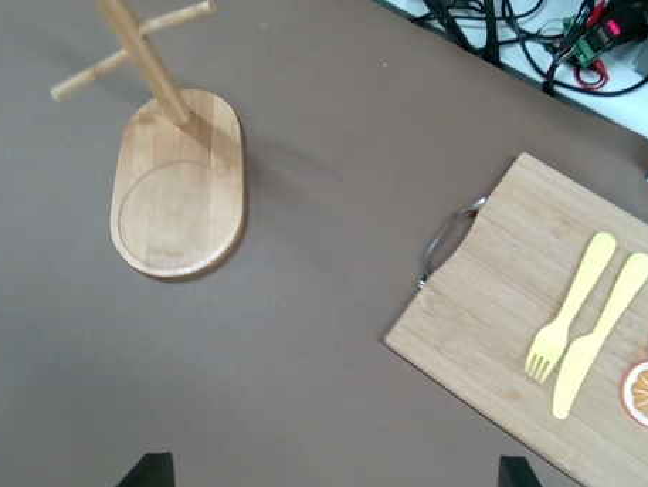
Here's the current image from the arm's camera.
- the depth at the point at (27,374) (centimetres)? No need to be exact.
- 54 centimetres
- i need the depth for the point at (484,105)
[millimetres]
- 591 millimetres
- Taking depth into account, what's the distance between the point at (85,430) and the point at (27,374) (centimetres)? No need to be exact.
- 8 centimetres
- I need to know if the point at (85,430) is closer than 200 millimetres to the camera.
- no
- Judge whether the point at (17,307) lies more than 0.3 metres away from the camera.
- yes
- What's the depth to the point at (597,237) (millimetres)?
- 494 millimetres
